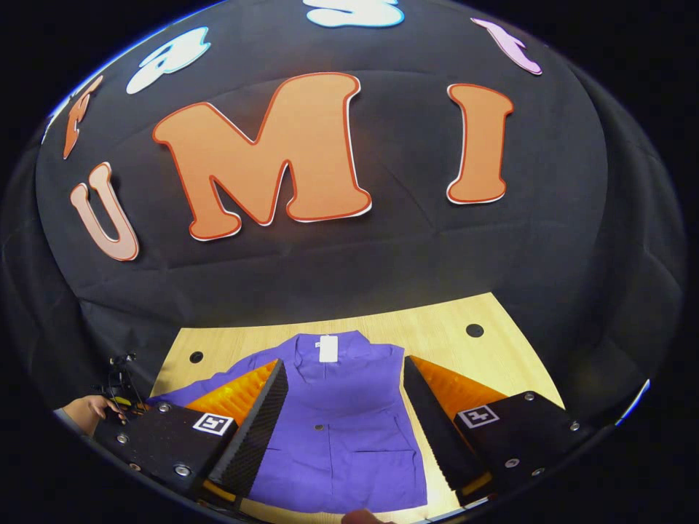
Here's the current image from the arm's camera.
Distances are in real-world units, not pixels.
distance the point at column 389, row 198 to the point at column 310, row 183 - 0.148 meters
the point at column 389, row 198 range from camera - 0.420 meters
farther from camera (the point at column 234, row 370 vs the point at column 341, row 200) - the point at column 234, row 370
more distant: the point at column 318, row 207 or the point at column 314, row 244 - the point at column 314, row 244
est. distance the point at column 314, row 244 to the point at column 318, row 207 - 0.097 meters
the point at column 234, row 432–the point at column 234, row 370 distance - 0.599 meters
